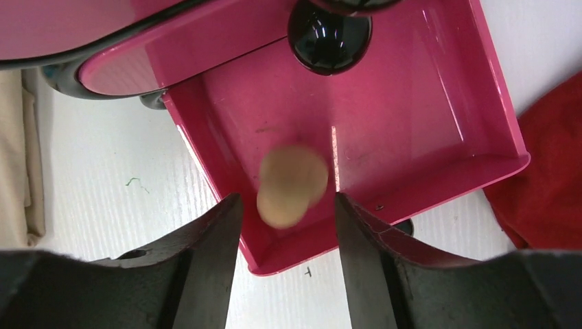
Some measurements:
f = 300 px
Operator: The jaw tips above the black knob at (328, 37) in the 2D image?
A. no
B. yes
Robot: A
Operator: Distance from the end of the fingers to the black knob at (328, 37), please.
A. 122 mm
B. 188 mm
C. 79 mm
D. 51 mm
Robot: C
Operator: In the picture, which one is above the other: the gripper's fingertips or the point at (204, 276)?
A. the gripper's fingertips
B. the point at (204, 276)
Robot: A
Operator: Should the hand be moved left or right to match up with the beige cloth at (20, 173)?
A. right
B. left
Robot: B
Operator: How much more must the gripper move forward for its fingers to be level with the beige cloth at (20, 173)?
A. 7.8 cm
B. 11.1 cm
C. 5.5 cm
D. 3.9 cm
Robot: D
